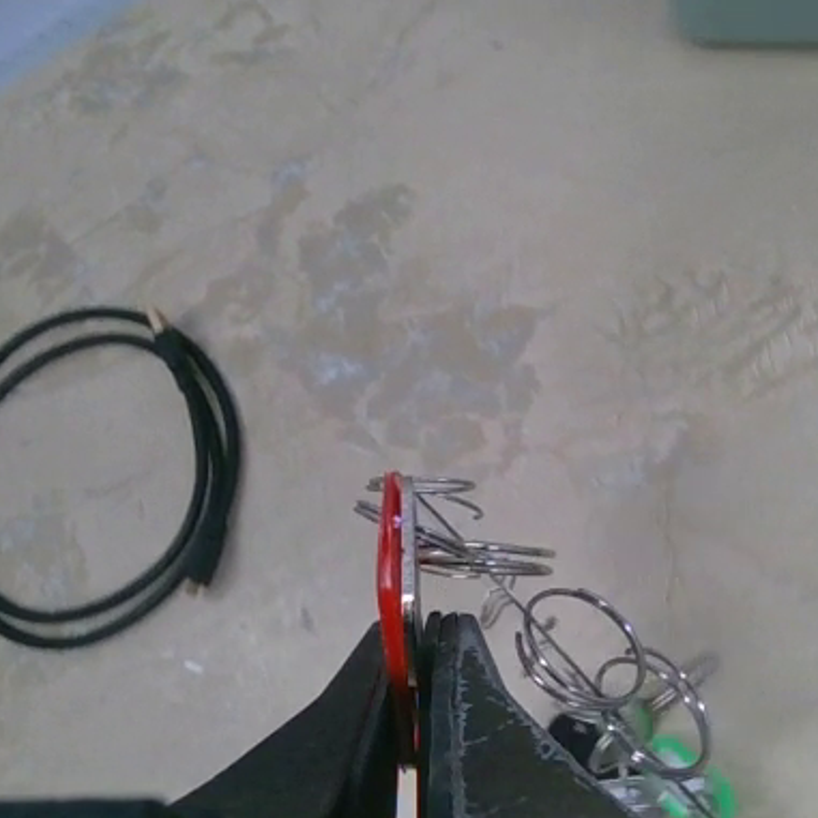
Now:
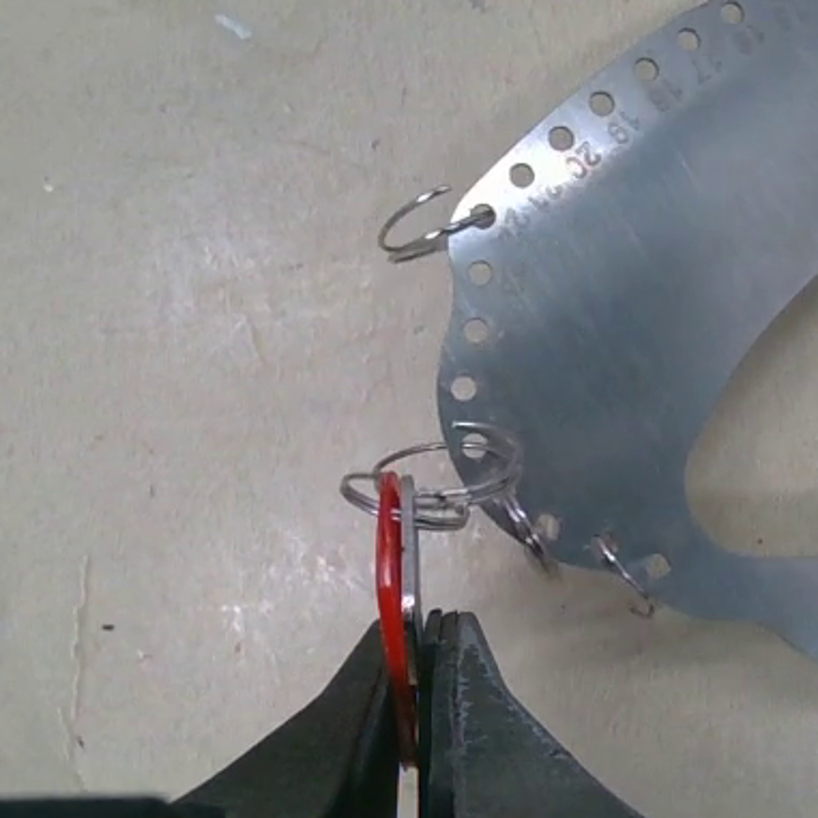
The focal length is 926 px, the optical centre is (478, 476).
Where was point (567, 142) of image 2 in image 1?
hidden
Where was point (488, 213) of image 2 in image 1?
hidden
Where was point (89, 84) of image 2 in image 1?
[125, 713]
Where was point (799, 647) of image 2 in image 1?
out of view
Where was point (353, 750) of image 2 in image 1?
on the gripper
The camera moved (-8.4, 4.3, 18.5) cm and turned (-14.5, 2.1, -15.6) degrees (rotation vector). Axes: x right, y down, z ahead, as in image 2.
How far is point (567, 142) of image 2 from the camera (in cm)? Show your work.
Same point in image 1: hidden, so can't triangulate
Depth by eye ≈ 17.8 cm
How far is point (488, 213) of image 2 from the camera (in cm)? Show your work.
Same point in image 1: hidden, so can't triangulate
Depth by eye ≈ 18.1 cm
